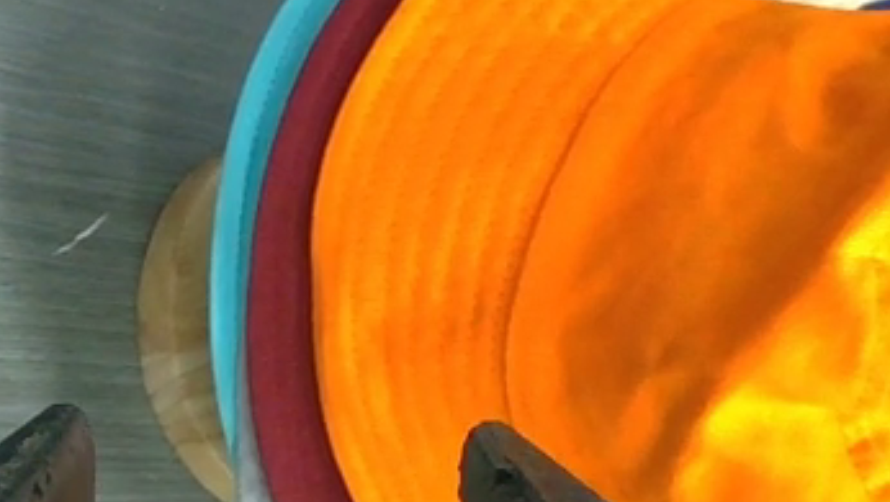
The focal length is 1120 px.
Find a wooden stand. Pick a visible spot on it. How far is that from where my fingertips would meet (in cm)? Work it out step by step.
Where the fingertips would meet: pixel (269, 439), depth ≈ 14.9 cm
Wooden stand: pixel (176, 325), depth ≈ 37.8 cm
Ahead = object depth - fingertip depth = 37.8 - 14.9 = 22.9 cm
Right of the fingertips ≈ -3.5 cm
Down from the fingertips ≈ -1.1 cm
Straight-line distance = sqrt(ahead^2 + right^2 + down^2) = sqrt(22.9^2 + (-3.5)^2 + (-1.1)^2) = 23.2 cm
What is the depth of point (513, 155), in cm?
25.6
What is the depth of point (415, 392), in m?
0.27
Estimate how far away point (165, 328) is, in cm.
37.9
